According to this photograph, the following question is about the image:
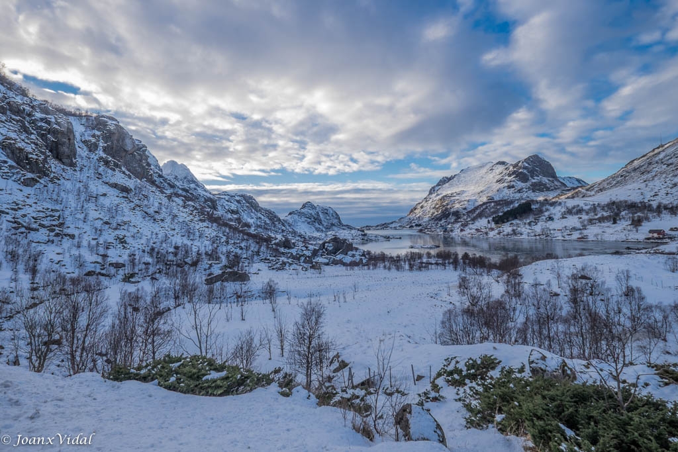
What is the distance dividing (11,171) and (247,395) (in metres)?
89.1

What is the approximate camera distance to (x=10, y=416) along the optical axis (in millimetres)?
6336

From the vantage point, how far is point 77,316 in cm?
2084

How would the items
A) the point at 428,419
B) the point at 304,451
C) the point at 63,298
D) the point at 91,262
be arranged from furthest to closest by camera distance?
the point at 91,262, the point at 63,298, the point at 428,419, the point at 304,451

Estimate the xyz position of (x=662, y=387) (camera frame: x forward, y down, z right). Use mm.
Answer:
(8734, 5240, 10491)

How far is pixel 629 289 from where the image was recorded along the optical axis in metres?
34.4

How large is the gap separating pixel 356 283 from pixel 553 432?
202ft

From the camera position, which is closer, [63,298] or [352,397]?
[352,397]

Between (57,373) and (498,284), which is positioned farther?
(498,284)

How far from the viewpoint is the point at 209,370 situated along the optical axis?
10.2 metres

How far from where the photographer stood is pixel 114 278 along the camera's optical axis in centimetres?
5088

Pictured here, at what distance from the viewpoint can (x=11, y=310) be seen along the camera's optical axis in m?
24.1

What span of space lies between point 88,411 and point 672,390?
17.3 meters

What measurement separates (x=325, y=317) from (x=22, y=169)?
267ft

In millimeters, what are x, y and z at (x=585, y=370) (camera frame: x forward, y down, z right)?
(11961, 6411, 10955)

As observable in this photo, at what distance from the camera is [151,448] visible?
5988 millimetres

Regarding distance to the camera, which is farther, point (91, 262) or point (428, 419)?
point (91, 262)

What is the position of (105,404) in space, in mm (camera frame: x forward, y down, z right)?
(7848, 5210, -6802)

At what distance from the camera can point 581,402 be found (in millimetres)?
6746

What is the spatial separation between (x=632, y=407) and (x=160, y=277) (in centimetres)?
6677

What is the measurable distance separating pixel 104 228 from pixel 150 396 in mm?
78284

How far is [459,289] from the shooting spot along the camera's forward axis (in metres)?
50.1

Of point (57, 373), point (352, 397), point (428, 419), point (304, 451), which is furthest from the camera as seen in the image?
point (57, 373)
